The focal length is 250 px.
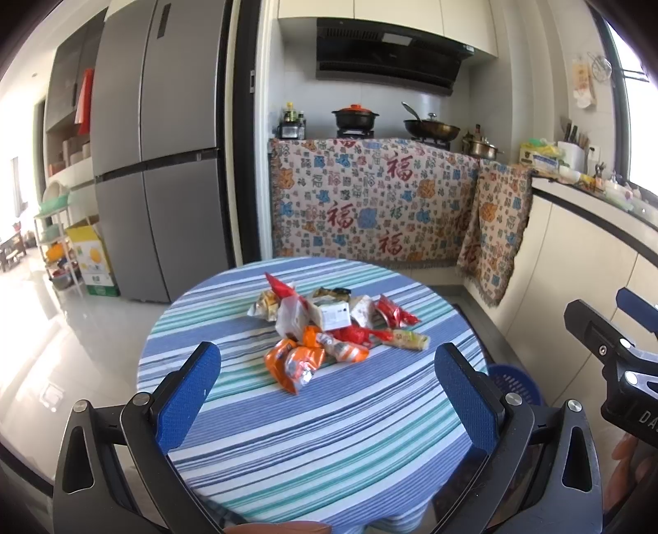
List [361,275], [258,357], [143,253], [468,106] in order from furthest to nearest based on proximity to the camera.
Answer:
[468,106] → [143,253] → [361,275] → [258,357]

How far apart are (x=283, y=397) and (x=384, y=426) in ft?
0.506

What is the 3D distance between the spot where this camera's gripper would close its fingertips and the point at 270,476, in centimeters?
24.7

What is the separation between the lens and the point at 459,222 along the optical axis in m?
1.129

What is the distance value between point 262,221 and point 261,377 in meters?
0.815

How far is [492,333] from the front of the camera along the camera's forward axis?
1.051m

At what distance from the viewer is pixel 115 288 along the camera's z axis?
4.126 ft

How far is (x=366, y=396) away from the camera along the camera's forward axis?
1.166 feet

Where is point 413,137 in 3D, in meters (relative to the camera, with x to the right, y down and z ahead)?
(0.499, -0.791, 1.292)

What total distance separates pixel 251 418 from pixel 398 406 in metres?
0.215

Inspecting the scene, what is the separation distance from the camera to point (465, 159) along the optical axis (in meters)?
0.976

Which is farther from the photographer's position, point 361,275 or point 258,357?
point 361,275

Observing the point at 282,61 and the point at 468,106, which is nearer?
the point at 282,61

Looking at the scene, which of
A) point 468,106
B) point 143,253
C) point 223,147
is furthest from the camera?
point 468,106

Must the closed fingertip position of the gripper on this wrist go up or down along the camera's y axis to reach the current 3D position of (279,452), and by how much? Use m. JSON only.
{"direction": "down", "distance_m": 0.197}

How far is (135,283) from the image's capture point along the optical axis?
3.868 ft

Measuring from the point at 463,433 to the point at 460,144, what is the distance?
1.726 meters

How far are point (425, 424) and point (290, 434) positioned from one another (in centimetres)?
19.2

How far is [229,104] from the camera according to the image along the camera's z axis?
0.802 meters

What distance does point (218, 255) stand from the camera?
1.134 meters

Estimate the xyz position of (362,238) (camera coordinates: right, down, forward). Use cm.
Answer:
(15.9, -15.8, 116.3)

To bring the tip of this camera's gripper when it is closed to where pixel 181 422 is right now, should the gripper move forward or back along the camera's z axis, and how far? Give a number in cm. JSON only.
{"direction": "back", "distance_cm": 6.3}

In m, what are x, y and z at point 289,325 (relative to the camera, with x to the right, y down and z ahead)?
(-0.063, 0.087, 0.415)

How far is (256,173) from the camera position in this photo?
959mm

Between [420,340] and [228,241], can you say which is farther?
[228,241]

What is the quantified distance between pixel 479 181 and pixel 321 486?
4.148 feet

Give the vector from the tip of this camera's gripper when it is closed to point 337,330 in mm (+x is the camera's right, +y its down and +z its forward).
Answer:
(17, 67, 318)
